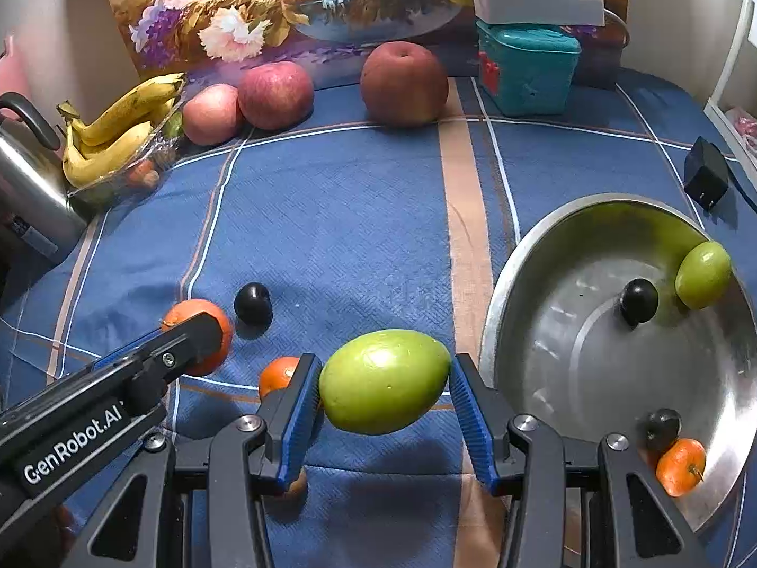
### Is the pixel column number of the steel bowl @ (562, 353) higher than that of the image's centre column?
Yes

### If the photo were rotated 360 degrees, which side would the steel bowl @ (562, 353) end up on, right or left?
Right

